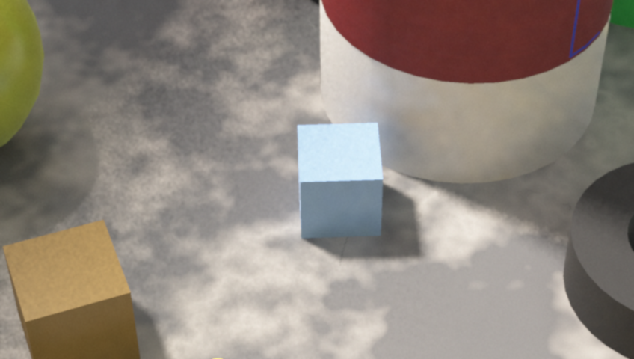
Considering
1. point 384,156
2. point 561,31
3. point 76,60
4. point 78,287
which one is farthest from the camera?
point 76,60

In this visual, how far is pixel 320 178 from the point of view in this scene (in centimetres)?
41.5

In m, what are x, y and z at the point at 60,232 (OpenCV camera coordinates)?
(-0.068, 0.014, 0.395)

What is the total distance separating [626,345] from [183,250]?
127mm

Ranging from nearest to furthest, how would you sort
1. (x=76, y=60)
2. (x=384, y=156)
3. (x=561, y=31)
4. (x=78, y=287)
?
1. (x=78, y=287)
2. (x=561, y=31)
3. (x=384, y=156)
4. (x=76, y=60)

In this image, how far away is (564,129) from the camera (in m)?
0.446

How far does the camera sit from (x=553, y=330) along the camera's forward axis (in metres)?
0.406

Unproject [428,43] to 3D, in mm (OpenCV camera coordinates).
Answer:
(31, -38, 410)

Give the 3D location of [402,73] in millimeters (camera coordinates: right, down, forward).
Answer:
(24, -30, 422)

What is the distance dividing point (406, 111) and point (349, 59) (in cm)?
2.3

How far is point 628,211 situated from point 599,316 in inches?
1.29

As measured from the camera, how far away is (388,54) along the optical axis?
0.420 m

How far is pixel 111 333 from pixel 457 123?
0.384 ft

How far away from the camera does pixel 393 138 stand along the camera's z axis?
1.447 feet

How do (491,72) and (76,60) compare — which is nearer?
(491,72)

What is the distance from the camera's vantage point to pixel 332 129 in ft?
1.407

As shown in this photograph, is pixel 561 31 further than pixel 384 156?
No

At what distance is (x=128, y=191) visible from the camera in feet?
1.457

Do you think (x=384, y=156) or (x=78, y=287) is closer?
(x=78, y=287)

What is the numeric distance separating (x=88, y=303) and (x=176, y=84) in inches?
4.69

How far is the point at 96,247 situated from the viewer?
1.283 ft

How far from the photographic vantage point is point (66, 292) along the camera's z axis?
1.248ft

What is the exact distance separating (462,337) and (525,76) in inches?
2.99
